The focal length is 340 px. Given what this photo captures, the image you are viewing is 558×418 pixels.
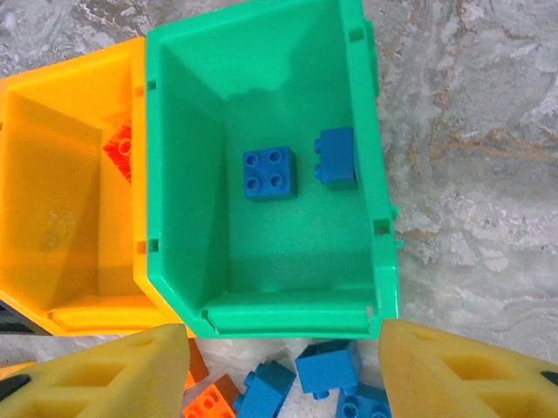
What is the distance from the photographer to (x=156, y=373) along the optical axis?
7.2cm

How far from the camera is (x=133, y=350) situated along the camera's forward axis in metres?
0.074

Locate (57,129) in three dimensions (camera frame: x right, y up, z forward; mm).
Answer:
(-170, 61, 257)

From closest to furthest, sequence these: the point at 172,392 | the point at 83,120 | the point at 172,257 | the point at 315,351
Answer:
the point at 172,392, the point at 172,257, the point at 315,351, the point at 83,120

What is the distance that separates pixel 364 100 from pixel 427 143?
8.5 centimetres

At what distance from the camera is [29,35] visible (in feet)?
1.138

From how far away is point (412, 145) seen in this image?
0.217 m

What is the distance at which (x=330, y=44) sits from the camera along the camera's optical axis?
0.198 m

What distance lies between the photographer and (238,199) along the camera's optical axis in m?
0.246

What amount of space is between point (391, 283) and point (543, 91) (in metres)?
0.156

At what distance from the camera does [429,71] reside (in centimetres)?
21.9

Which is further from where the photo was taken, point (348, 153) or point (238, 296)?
point (238, 296)

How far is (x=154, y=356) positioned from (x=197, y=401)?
0.180m

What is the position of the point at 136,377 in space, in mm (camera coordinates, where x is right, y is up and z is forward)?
(-27, -32, 63)

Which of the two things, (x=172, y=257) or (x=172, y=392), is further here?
(x=172, y=257)

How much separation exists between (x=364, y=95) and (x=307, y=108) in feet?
0.301

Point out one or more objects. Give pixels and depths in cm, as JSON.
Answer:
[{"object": "orange-red brick", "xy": [121, 151], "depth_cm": 25.9}, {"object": "table", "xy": [471, 252], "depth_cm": 19.9}]

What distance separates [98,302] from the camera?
0.241m
